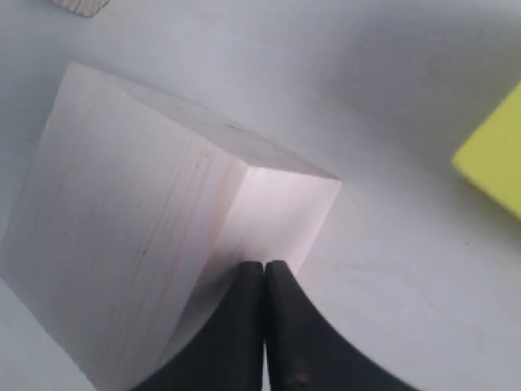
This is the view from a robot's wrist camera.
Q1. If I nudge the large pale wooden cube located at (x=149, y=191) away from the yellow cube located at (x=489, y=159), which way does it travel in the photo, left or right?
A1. Left

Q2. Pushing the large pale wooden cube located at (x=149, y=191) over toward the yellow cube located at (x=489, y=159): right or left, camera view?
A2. Right

